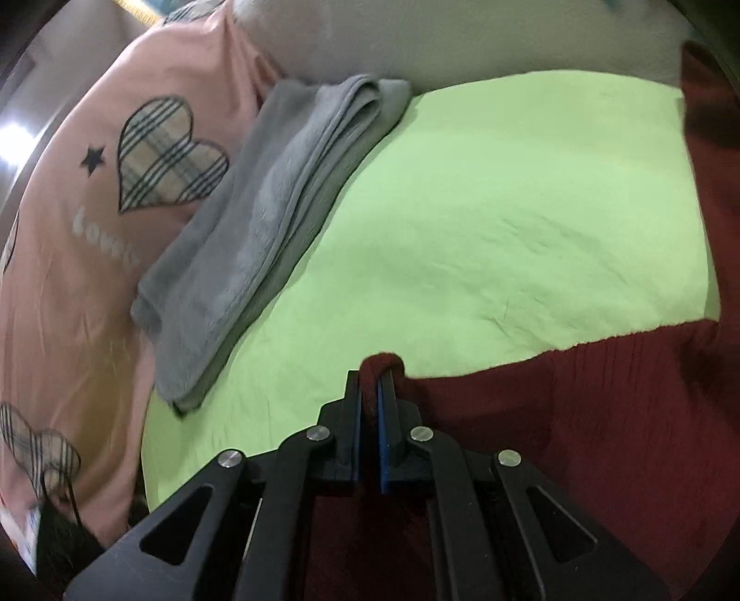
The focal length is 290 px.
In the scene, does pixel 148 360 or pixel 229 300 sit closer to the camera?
pixel 229 300

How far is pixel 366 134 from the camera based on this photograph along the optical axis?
264 millimetres

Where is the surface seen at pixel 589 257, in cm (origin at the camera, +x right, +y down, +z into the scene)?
(12.3, -2.5, 11.7)

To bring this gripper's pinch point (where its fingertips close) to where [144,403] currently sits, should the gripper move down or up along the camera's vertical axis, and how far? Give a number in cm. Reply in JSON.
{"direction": "down", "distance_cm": 13.8}

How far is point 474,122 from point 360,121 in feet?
0.393

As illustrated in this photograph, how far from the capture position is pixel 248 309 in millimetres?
268

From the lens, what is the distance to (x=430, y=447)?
67 mm

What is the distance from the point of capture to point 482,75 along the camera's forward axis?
224mm

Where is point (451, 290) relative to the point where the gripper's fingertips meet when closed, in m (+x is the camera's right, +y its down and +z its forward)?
(0.052, -0.044, 0.037)

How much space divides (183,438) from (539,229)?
414 mm

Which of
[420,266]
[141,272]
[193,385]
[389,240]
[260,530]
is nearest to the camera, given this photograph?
[260,530]

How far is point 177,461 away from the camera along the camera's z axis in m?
0.254

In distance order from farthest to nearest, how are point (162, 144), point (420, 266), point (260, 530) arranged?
point (162, 144) → point (420, 266) → point (260, 530)

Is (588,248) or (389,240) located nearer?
(588,248)

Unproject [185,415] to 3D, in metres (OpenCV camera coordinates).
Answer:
(-0.231, 0.146, 0.288)

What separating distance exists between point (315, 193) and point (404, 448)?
0.839 ft

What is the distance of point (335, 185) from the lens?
27.1cm

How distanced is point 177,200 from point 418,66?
1.317 feet

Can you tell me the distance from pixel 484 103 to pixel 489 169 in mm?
103

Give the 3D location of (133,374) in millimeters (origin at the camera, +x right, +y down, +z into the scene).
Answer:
(-384, 120, 341)

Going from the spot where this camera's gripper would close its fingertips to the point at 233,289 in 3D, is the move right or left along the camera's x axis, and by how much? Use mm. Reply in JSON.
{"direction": "left", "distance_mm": 139}

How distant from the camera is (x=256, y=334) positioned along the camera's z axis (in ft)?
0.893

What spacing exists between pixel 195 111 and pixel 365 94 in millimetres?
284

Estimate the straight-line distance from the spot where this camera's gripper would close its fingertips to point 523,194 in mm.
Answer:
153

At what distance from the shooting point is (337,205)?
0.277 meters

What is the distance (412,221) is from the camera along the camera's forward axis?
0.207m

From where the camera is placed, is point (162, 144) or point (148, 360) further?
point (148, 360)
